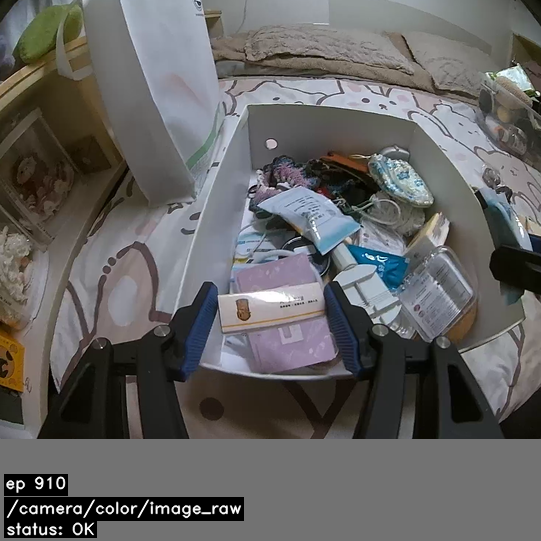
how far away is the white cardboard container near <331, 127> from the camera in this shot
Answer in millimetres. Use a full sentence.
The depth of the white cardboard container near <331, 127> is 303 millimeters.
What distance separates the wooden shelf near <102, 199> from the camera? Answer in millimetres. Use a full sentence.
The wooden shelf near <102, 199> sits 323 millimeters from the camera.
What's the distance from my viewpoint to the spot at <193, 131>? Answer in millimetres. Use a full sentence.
The spot at <193, 131> appears at a camera distance of 286 millimeters.
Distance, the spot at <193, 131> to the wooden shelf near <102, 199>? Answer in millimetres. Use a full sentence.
A string stretched from the spot at <193, 131> to the wooden shelf near <102, 199> would measure 214 millimeters.
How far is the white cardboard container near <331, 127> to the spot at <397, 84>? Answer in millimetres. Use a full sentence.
A string stretched from the white cardboard container near <331, 127> to the spot at <397, 84> would measure 671 millimeters.
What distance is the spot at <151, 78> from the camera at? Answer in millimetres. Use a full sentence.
The distance between the camera and the spot at <151, 78> comes out to 190 millimeters.
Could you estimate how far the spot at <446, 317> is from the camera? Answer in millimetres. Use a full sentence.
The range from the camera to the spot at <446, 317> is 150 millimeters.
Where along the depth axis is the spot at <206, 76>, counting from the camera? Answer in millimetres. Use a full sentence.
The camera sees the spot at <206, 76> at a depth of 297 millimeters.
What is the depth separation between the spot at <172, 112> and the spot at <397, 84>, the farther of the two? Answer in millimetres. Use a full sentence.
Taking the spot at <172, 112> as the reference, the spot at <397, 84> is farther away by 422 millimeters.
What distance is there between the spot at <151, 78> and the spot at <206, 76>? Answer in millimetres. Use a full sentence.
The spot at <206, 76> lies at a distance from the spot at <151, 78> of about 130 millimeters.
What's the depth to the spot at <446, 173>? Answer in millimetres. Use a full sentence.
The spot at <446, 173> has a depth from the camera of 214 millimeters.
